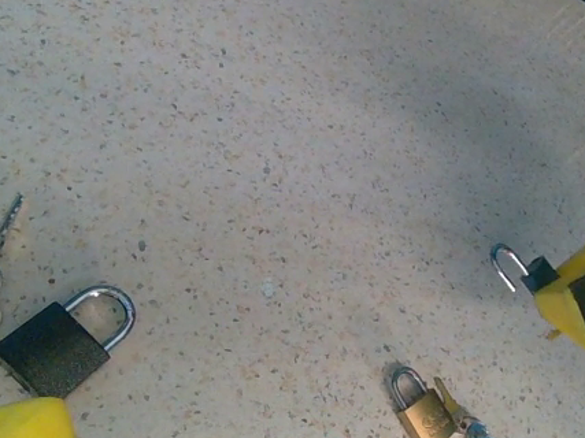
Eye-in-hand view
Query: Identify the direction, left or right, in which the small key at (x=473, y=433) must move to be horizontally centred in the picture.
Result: left
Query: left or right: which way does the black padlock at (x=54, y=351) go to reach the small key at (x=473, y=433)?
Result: right
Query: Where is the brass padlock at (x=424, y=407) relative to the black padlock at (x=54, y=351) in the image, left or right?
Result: right
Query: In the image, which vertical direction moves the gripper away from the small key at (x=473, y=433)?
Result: up
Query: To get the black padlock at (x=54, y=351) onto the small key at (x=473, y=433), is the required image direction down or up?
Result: down
